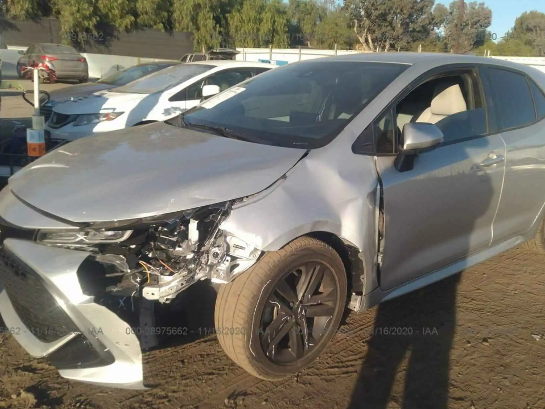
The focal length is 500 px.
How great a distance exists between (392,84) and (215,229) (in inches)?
59.6

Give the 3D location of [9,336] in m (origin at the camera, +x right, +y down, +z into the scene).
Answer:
(-1.60, 0.80, 3.10)

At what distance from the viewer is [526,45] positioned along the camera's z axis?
53.3 meters

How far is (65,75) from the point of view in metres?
22.0

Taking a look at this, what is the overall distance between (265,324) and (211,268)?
44 cm

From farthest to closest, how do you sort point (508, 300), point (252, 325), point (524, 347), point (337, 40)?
point (337, 40) → point (508, 300) → point (524, 347) → point (252, 325)

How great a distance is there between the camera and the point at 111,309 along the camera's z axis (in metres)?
2.40

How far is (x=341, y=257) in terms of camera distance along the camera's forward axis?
2.89m

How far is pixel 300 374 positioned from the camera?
9.49ft

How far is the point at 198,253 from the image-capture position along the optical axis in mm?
2540

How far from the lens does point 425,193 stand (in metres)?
3.09

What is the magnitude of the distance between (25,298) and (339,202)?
1668 mm

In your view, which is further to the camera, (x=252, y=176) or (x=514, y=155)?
(x=514, y=155)

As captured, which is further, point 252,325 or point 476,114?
point 476,114

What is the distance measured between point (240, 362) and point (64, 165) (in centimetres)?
146

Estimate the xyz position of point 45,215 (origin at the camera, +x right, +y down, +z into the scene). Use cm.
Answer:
(-111, 5, 249)

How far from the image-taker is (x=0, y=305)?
2.89 meters

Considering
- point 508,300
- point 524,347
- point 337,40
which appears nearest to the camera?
point 524,347

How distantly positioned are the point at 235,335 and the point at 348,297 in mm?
836

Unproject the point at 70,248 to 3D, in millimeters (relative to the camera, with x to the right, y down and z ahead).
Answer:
(-967, 211, 2443)

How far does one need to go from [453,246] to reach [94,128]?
5.11 meters

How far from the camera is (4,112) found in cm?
1244

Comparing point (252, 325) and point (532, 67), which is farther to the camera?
point (532, 67)
